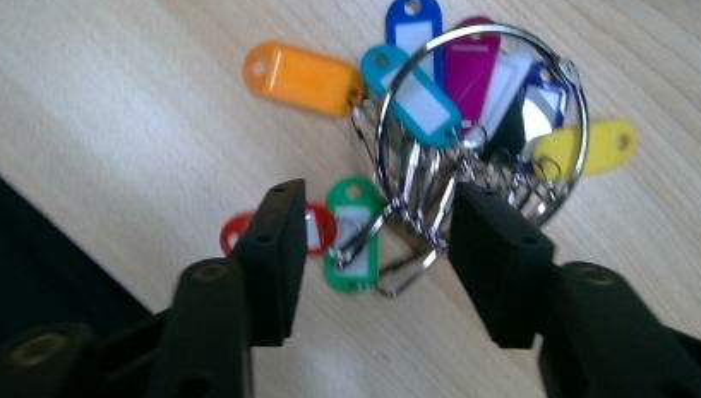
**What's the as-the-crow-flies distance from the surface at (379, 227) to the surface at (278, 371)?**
around 3.0 inches

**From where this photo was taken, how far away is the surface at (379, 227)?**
around 6.0 inches

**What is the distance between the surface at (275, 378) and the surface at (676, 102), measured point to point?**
around 8.2 inches

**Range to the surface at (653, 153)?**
around 6.3 inches

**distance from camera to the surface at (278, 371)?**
around 6.3 inches

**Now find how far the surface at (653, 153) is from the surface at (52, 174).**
around 9.9 inches

